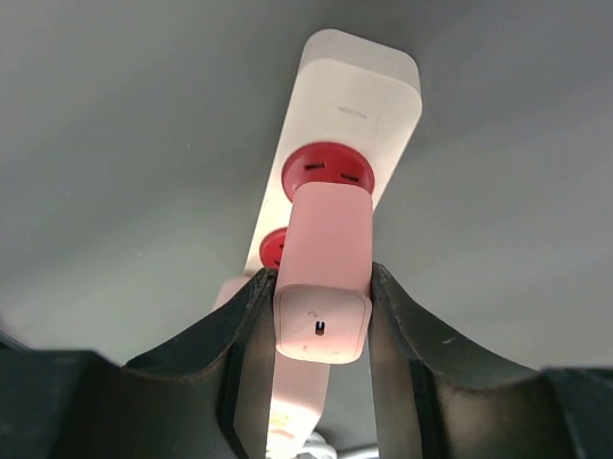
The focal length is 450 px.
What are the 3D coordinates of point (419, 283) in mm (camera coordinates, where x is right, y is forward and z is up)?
(64, 251, -30)

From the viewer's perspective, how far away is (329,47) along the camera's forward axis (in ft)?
0.495

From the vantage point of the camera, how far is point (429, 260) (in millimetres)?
237

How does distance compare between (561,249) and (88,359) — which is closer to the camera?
(88,359)

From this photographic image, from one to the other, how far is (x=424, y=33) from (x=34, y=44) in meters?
0.157

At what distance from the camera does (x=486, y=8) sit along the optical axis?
0.152 metres

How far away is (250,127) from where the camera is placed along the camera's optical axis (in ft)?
0.643

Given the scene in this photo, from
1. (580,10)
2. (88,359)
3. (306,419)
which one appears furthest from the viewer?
(306,419)

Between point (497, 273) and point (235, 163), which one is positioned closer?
point (235, 163)

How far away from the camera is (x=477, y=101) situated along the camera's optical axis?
0.175 m

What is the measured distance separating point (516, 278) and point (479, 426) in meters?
0.212

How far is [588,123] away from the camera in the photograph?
0.575 feet

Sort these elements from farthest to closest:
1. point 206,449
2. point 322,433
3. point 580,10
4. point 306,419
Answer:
point 322,433 → point 306,419 → point 580,10 → point 206,449

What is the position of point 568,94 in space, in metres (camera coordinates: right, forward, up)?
(0.103, 0.168, 0.053)

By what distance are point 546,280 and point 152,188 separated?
21.4cm

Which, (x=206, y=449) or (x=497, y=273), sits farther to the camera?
(x=497, y=273)

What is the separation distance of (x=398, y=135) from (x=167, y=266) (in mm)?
168

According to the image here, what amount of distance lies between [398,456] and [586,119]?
158mm

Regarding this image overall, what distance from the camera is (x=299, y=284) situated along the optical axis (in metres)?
0.124

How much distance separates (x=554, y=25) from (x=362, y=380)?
257 millimetres

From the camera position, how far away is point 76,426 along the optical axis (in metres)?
0.036

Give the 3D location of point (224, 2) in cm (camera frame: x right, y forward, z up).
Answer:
(-3.0, 16.2, 8.4)

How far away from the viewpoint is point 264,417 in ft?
0.382
